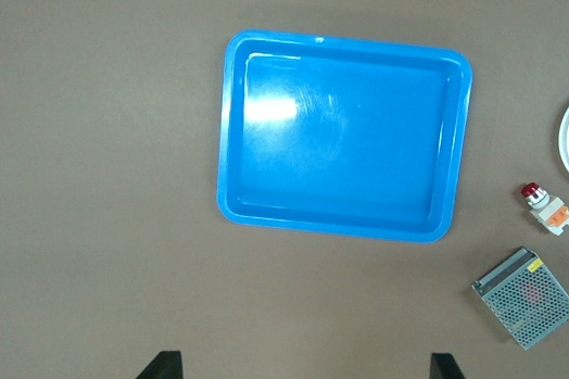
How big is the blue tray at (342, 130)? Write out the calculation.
True span ~ 33.2 cm
Edge pixels: (221, 123), (461, 148)
Span in the image = sqrt((461 - 221)**2 + (148 - 123)**2) = 241 px
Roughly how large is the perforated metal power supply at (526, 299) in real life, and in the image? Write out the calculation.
True span ~ 12.1 cm
Edge pixels: (500, 264), (551, 331)
Span in the image = sqrt((551 - 500)**2 + (331 - 264)**2) = 84 px
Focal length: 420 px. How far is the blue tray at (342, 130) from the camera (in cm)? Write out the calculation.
Distance = focal length * true span / span in the image = 420 * 33.2 / 241 = 57.9 cm
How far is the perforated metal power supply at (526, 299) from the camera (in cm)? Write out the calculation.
Distance = focal length * true span / span in the image = 420 * 12.1 / 84 = 60.5 cm
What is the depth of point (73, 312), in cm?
65.7
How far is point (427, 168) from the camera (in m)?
0.609
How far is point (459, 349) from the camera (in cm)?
65.8
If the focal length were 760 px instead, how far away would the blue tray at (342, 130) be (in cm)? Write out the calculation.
Distance = focal length * true span / span in the image = 760 * 33.2 / 241 = 104.7 cm
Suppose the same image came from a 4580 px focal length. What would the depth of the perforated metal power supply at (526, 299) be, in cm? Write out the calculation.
Distance = focal length * true span / span in the image = 4580 * 12.1 / 84 = 659.7 cm
